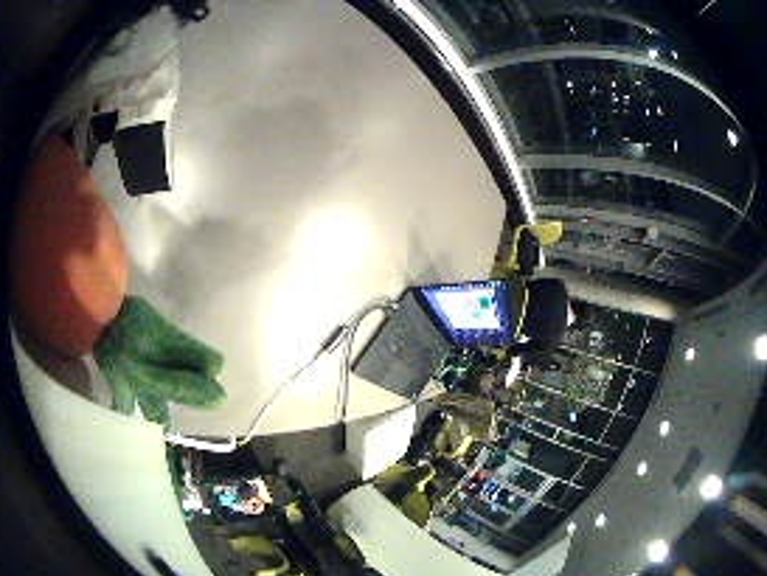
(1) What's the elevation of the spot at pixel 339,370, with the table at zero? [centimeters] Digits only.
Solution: 0.0
